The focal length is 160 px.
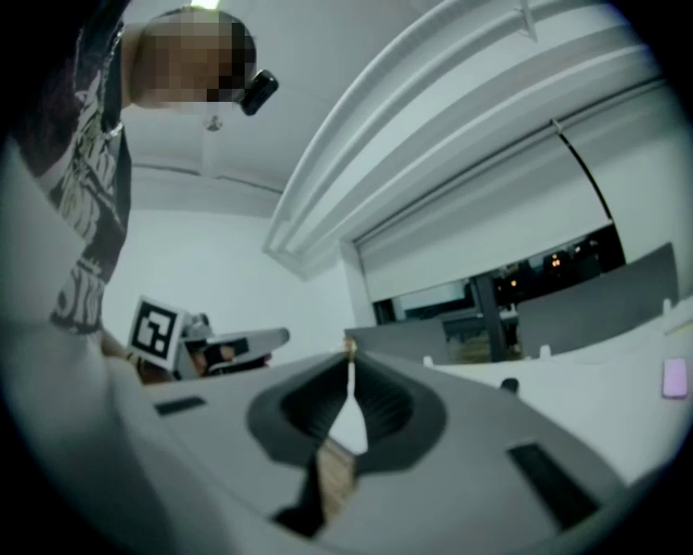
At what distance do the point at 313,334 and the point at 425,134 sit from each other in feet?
6.84

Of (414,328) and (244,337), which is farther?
(414,328)

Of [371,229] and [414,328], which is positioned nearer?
[414,328]

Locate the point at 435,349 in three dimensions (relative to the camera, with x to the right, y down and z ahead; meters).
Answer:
(0.431, 0.379, 0.730)

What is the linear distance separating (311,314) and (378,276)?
1.00 m

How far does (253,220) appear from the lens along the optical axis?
72.35 inches

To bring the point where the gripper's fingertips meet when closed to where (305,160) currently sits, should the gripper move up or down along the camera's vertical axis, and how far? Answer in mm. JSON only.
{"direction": "up", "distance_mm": 728}

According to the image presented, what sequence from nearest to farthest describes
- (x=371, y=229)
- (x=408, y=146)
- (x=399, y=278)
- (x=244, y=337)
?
1. (x=244, y=337)
2. (x=408, y=146)
3. (x=399, y=278)
4. (x=371, y=229)

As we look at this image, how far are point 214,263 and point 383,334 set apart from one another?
1750 millimetres

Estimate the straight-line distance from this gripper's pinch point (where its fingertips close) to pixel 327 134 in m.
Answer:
0.99

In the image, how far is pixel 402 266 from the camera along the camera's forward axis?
1217mm

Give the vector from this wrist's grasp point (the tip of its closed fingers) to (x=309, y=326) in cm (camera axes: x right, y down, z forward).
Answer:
(-48.3, 56.7, 175.2)

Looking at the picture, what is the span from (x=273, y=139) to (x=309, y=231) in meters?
1.41

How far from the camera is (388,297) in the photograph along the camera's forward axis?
1.33 m

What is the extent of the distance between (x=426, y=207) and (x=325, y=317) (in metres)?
1.38

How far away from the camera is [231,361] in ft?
0.47

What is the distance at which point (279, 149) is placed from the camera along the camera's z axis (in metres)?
1.80

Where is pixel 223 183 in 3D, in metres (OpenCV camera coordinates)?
(-1.754, -1.258, 1.752)

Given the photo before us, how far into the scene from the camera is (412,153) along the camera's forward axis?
33.54 inches

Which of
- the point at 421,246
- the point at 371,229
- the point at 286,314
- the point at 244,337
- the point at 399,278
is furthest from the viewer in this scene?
the point at 286,314

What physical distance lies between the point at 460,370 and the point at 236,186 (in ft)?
9.79

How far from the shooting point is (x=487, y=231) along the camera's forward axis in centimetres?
75.1

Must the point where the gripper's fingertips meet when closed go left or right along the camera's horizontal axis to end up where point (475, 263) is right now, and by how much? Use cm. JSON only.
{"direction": "right", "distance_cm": 73.7}

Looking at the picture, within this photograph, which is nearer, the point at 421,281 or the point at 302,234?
the point at 421,281

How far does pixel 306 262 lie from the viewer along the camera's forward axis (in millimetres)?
2009

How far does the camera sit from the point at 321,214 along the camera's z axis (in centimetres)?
148.4

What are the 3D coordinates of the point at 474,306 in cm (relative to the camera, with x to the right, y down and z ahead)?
(80.3, 20.4, 89.8)
